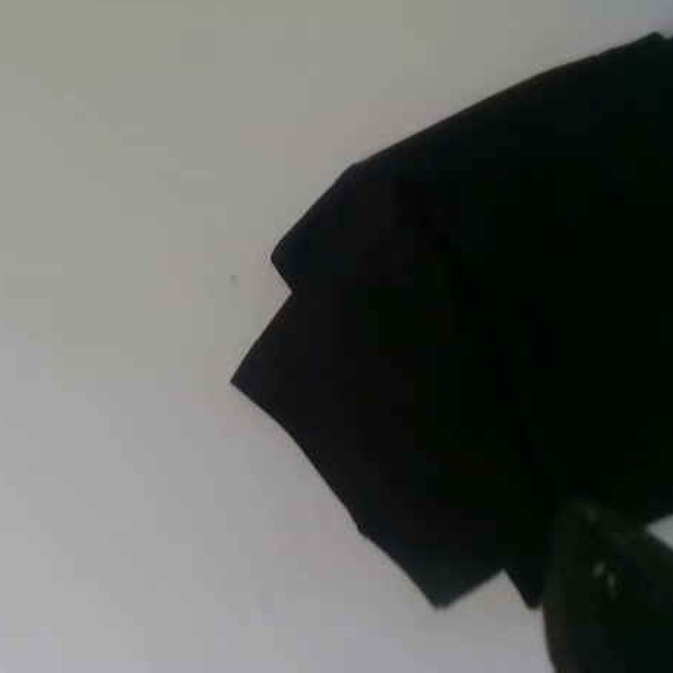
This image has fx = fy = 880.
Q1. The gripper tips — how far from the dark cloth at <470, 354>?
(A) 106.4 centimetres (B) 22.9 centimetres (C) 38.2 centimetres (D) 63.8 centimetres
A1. B

